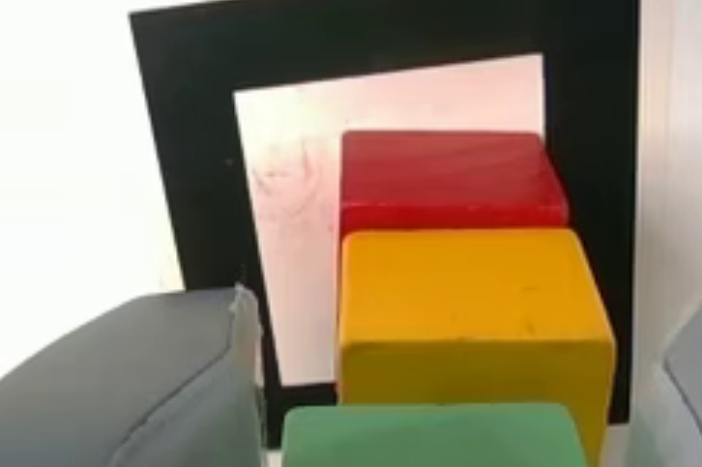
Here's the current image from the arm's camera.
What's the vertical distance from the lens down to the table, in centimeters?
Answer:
Around 22.5 cm.
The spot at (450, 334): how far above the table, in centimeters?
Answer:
Around 7.3 cm.
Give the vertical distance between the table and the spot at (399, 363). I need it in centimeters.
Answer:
Around 7.4 cm.
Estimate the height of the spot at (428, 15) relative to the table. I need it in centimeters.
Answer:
Around 0.0 cm.
